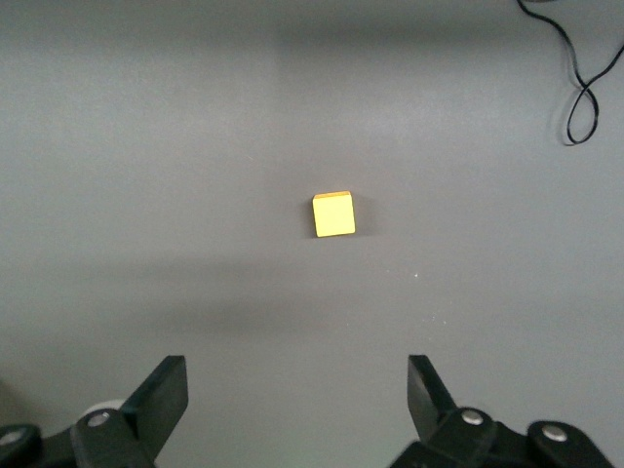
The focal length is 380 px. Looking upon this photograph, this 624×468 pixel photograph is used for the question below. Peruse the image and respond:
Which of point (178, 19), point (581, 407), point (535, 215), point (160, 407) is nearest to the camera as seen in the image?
point (160, 407)

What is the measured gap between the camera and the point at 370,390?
23.32 inches

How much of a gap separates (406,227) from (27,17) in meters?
0.583

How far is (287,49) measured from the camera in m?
0.495

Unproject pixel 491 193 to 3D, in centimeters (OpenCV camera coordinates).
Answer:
(24.7, -5.9, 52.4)

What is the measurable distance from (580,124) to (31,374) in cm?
90.5

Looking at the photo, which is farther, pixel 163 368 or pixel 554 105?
pixel 554 105

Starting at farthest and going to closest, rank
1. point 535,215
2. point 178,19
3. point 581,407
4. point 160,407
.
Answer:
point 581,407 > point 535,215 > point 178,19 > point 160,407

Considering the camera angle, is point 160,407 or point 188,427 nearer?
point 160,407

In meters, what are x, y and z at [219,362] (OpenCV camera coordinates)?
(-0.149, 0.199, 0.591)

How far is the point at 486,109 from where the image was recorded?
0.502 metres

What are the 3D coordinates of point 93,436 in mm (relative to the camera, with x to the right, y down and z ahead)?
(-58, 53, 98)

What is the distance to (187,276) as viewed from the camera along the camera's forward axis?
56.4 centimetres

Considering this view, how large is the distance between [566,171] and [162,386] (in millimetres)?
573

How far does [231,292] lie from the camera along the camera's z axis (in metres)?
0.567

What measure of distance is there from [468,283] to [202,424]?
0.480m

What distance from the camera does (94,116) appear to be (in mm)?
521

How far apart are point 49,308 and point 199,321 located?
0.780 feet

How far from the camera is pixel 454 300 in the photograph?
0.557 meters

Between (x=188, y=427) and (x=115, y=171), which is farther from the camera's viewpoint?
(x=188, y=427)

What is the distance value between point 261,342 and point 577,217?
494mm

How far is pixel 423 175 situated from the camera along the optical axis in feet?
1.713

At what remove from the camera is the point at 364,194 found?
0.530m
